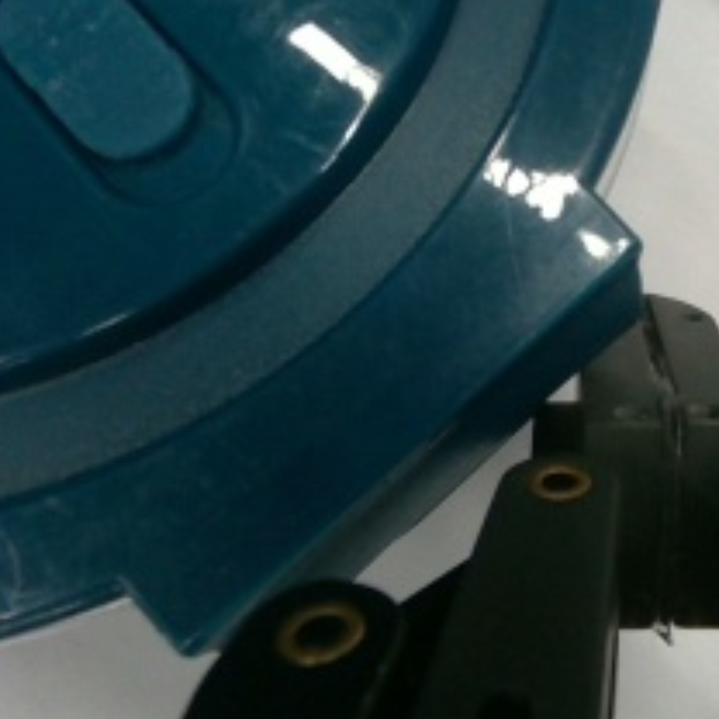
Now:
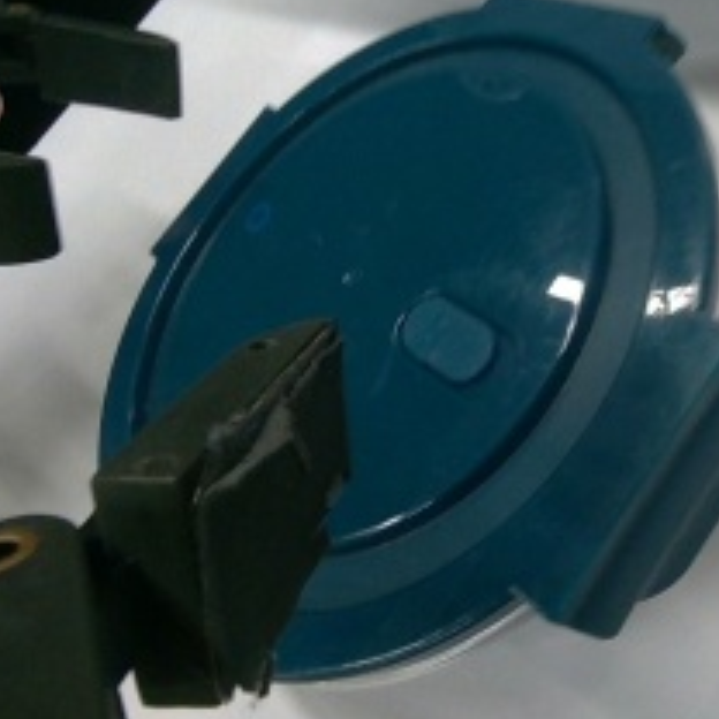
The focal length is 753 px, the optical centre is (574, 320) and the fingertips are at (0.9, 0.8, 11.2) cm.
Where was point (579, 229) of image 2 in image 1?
out of view
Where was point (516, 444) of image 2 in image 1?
[193, 306]
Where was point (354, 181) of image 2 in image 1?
out of view
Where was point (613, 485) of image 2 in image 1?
[361, 438]
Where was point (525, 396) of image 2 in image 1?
[233, 226]
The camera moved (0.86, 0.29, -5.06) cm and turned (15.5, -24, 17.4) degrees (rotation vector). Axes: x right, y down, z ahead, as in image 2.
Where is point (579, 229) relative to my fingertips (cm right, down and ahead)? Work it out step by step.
Same point in image 1: out of view, so can't triangulate
Depth ~ 13.1 cm
Right of the camera = (x - centre x) * depth / focal length = (579 - 574) * 13.1 / 753 = 0.1 cm
Down from the camera = (y - centre y) * depth / focal length = (229 - 320) * 13.1 / 753 = -1.6 cm
From the fingertips = (right, down, depth) - fingertips = (0.1, -1.6, 13.1) - (0.9, 0.8, 11.2) = (-0.8, -2.4, 1.9) cm
Between the fingers? no
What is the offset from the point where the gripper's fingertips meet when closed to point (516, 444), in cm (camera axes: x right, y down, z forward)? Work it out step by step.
Same point in image 1: (193, 306)
Lens distortion: small
Without the rotation = (193, 306) rotated by (-15.5, 24, -17.4) degrees = (568, 567)
Shift in y = 567 - 444 = 123 px
Pixels from centre = 567 - 320 = 247 px
Depth = (focal length * move down - pixels from centre * move ahead) / shift = (753 * 0.29 - 247 * (-5.06)) / 123 = (218.37 - (-1249.82)) / 123 = 1468.19 / 123 = 11.9 cm
Right of the camera = (x - centre x) * depth / focal length = (516 - 574) * 11.9 / 753 = -0.9 cm
Down from the camera = (y - centre y) * depth / focal length = (444 - 320) * 11.9 / 753 = 2.0 cm
From the fingertips = (right, down, depth) - fingertips = (-0.9, 2.0, 11.9) - (0.9, 0.8, 11.2) = (-1.8, 1.2, 0.7) cm
Between the fingers? maybe
